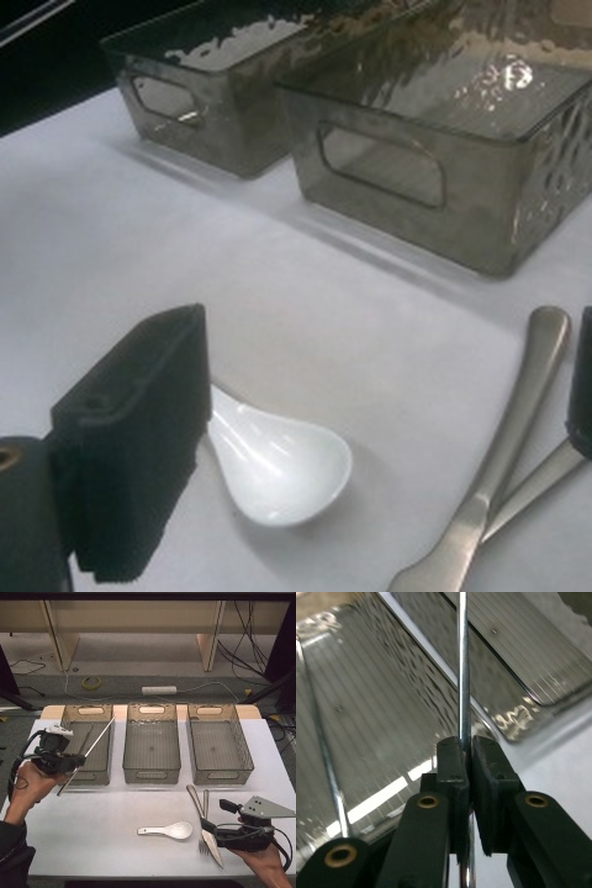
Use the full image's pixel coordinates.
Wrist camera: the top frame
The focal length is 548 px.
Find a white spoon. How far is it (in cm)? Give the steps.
Position in the image: (279, 465)
Opposite edges: (249, 517), (286, 418)
Apparent span = √((286 − 249)² + (517 − 418)²) = 106 px
Physical span ≈ 4.2 cm
Distance = focal length × physical span / apparent span = 548 × 4.2 / 106 = 21.7 cm
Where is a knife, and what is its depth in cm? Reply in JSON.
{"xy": [492, 490], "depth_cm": 19.0}
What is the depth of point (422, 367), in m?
0.242
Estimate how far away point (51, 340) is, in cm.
28.9
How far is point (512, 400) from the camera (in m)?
0.218
